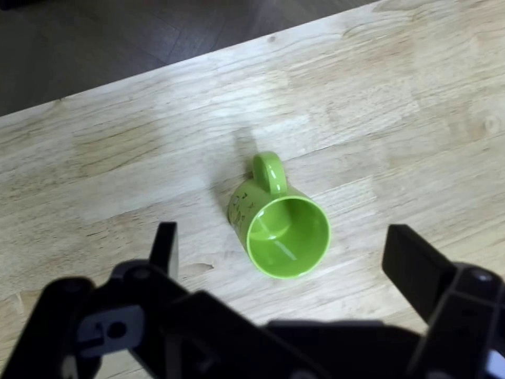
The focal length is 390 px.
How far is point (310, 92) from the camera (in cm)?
43.5
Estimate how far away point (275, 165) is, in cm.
37.3
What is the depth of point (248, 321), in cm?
8.8
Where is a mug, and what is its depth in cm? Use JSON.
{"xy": [288, 237], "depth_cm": 45.0}
